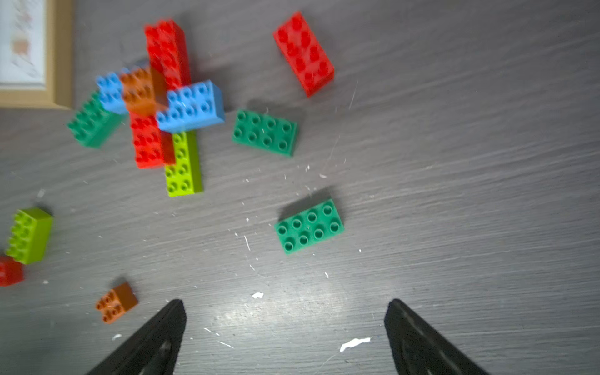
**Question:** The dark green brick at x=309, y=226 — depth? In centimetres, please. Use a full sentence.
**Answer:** The depth of the dark green brick at x=309, y=226 is 20.6 cm.

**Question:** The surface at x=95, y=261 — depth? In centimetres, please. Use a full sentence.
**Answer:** The depth of the surface at x=95, y=261 is 28.6 cm.

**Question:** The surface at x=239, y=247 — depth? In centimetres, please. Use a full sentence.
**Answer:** The depth of the surface at x=239, y=247 is 24.0 cm.

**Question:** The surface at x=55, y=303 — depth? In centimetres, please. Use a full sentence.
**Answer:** The depth of the surface at x=55, y=303 is 30.5 cm.

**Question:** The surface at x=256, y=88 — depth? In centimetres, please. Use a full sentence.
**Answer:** The depth of the surface at x=256, y=88 is 22.6 cm.

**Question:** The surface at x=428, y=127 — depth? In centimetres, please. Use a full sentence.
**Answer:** The depth of the surface at x=428, y=127 is 19.3 cm.

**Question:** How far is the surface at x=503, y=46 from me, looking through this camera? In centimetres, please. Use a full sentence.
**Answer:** Seen from the camera, the surface at x=503, y=46 lies at a depth of 17.8 cm.

